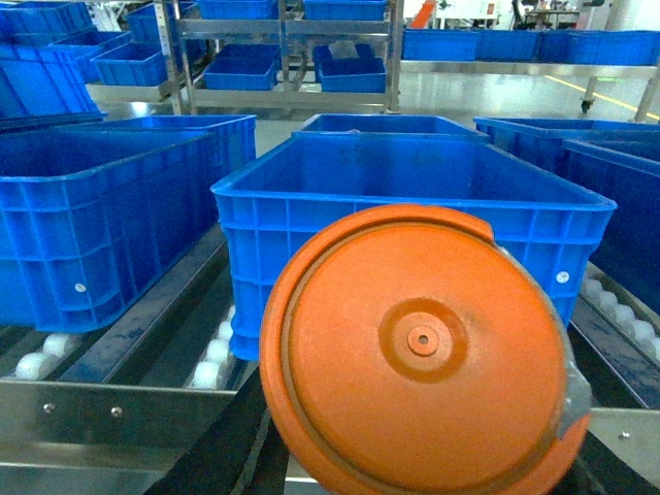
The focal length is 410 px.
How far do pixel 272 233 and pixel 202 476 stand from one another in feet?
0.92

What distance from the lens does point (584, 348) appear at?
0.41 m

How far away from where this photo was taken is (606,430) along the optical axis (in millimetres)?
340

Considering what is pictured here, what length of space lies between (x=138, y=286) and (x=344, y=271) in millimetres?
483

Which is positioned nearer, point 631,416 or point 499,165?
point 631,416

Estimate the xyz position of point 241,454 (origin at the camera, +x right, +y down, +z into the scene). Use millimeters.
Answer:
(-14, 30, 62)

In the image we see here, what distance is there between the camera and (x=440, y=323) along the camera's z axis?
0.210 feet

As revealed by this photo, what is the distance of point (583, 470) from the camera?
2.43 inches

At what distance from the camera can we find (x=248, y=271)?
0.35 meters

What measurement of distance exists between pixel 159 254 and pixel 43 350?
6.65 inches

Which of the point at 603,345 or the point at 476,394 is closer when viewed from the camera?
the point at 476,394

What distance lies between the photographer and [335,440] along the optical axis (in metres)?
0.06

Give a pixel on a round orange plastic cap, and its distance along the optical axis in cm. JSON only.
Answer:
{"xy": [418, 351], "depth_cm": 6.4}

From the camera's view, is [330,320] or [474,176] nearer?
[330,320]

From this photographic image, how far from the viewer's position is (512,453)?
0.204ft

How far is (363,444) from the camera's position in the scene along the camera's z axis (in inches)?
2.49

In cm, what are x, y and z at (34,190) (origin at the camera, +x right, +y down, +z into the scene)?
(-26.1, -5.8, 35.4)
